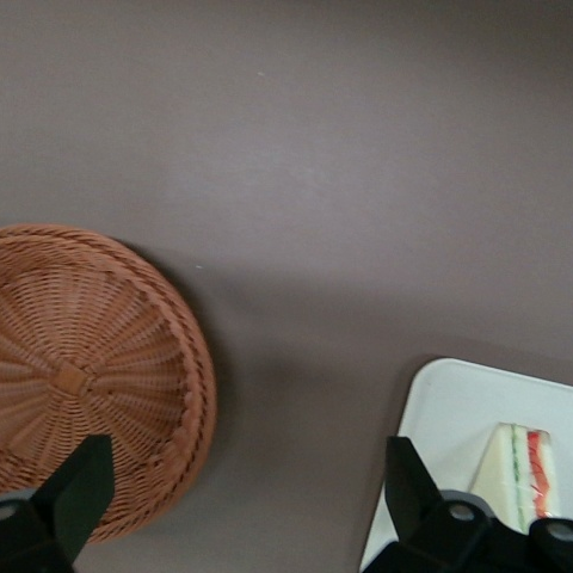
Q1. Robot self-check: advance 200 mm in gripper direction; still short of the reddish-brown wicker basket at pixel (47, 339)?
[A] Yes
[B] No
A1. [A] Yes

Q2. What lateral offset separates the reddish-brown wicker basket at pixel (47, 339) from the gripper's fingertips?
[A] 217 mm right
[B] 217 mm left
A2. [B] 217 mm left

